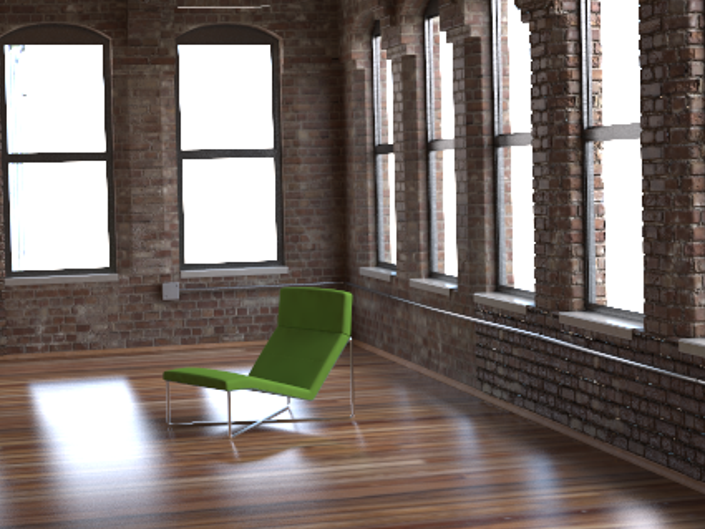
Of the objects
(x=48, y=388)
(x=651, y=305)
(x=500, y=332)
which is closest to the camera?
(x=651, y=305)

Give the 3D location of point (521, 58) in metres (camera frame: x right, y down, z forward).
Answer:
(1.08, -1.31, 9.34)

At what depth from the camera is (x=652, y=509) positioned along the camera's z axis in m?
6.50

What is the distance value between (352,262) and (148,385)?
2.82 m

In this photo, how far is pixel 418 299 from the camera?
11.1 metres

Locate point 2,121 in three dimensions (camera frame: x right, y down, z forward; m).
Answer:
(-2.98, -1.22, 12.52)

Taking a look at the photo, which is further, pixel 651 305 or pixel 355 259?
pixel 355 259

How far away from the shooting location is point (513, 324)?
9.14 metres

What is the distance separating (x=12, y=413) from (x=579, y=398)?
148 inches

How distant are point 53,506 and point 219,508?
31.2 inches

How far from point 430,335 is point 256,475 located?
3.57 metres

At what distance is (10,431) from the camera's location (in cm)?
894

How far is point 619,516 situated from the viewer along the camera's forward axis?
6.40 meters

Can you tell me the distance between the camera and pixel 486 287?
9.85 m

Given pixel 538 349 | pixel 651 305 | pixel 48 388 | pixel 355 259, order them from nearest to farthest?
pixel 651 305
pixel 538 349
pixel 48 388
pixel 355 259

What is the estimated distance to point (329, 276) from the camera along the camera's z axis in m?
13.2

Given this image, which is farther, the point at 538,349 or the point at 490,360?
the point at 490,360

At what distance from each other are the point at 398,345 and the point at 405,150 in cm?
157

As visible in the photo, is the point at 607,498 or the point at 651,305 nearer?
the point at 607,498

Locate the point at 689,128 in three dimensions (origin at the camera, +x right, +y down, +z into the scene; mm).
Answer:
(1605, -649, 6964)

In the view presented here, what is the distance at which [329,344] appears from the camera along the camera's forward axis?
8978 mm

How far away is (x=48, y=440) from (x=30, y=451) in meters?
0.35

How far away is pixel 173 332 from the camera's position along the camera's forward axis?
42.1 feet
